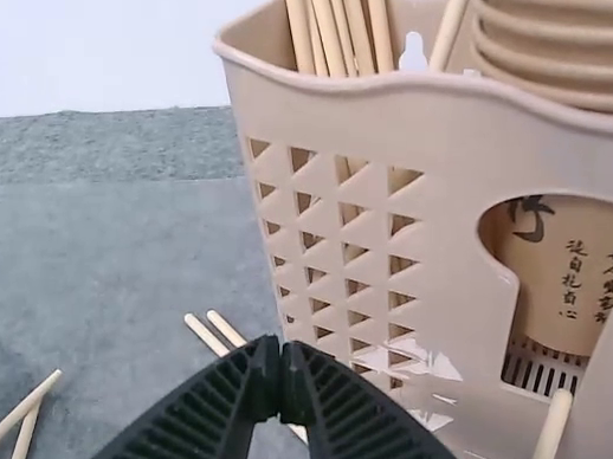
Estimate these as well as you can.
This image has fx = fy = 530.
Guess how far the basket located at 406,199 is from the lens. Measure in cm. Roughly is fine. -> 14
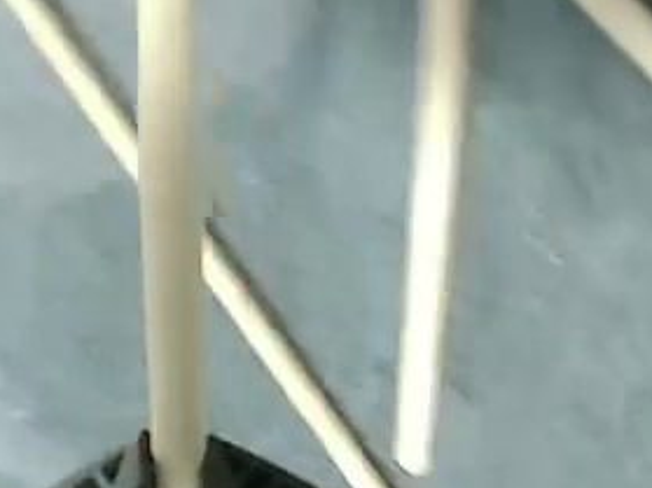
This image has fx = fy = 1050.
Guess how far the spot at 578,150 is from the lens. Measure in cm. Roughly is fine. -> 17
